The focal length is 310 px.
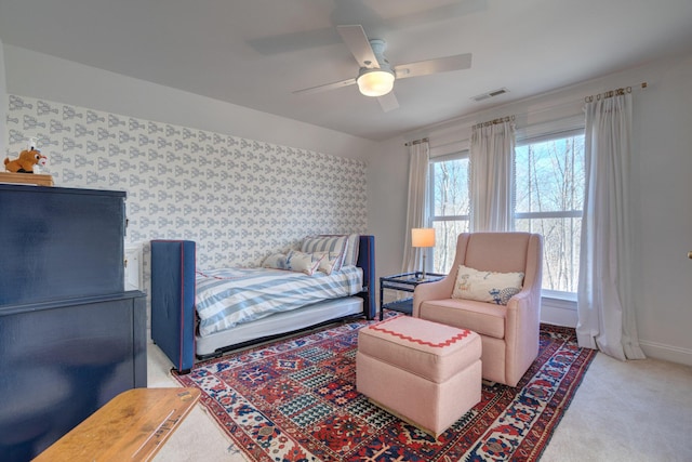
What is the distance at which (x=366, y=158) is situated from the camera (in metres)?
5.00

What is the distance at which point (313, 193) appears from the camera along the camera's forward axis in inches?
172

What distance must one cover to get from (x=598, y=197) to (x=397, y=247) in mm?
2498

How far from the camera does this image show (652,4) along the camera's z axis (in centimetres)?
189

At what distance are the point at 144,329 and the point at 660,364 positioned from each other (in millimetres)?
3541

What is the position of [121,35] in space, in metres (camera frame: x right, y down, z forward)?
(-1.56, -1.36, 2.13)

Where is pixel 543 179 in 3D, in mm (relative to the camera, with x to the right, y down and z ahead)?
(2121, -558, 3295)

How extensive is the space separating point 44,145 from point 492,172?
168 inches

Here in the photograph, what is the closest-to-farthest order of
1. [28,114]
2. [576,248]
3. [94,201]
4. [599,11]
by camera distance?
[94,201]
[599,11]
[28,114]
[576,248]

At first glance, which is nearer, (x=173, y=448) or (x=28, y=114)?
(x=173, y=448)

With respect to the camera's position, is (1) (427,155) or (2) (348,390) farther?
(1) (427,155)

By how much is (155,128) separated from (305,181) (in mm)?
1839

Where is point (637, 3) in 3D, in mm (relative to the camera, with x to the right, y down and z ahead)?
(1785, -1391, 1878)

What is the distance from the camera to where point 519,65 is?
260 centimetres

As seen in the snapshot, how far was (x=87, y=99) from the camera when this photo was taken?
8.65ft

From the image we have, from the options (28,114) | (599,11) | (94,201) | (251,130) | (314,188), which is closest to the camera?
(94,201)

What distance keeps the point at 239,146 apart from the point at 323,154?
127 cm

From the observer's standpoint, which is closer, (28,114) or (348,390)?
(348,390)

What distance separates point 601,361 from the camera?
2.47 m

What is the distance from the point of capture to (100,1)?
71.9 inches

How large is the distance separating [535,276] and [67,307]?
273 centimetres

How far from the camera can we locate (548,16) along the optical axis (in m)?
2.00

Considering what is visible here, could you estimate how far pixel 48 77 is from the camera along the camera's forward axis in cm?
242
